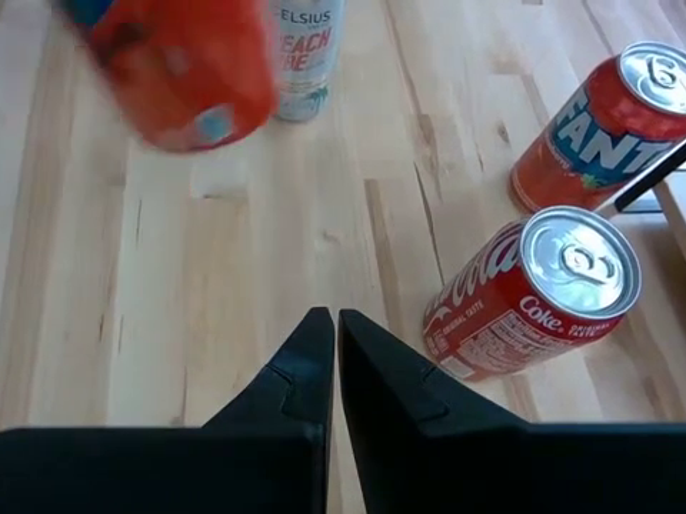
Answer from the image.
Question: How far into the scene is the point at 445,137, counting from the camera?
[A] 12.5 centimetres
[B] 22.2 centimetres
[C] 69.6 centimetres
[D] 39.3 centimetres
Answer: [D]

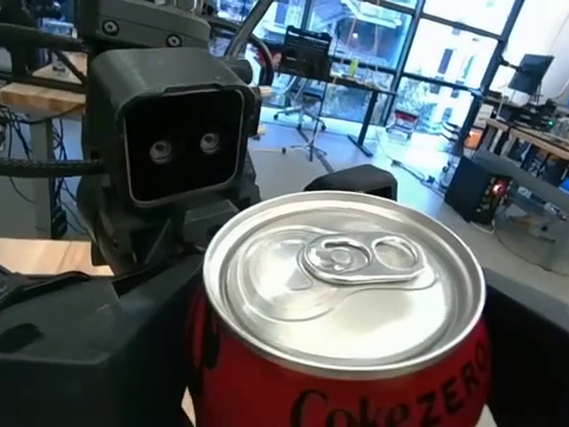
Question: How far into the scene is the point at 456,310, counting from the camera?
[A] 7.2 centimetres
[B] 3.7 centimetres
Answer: [A]

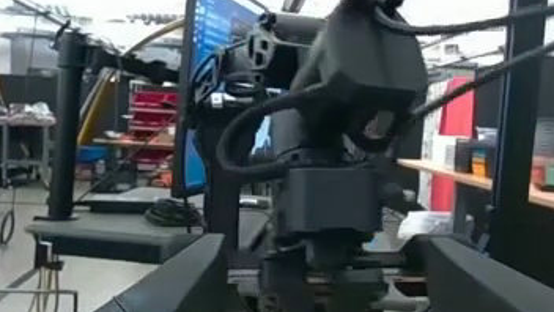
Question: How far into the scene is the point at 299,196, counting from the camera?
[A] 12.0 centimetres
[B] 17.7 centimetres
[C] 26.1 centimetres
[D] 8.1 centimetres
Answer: [C]

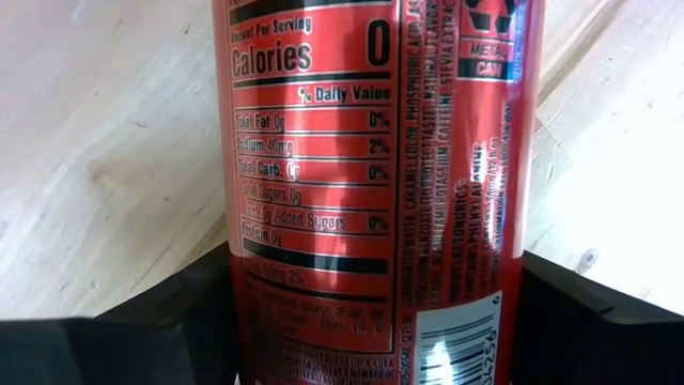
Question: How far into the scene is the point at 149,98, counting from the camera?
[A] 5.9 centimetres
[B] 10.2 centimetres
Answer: [B]

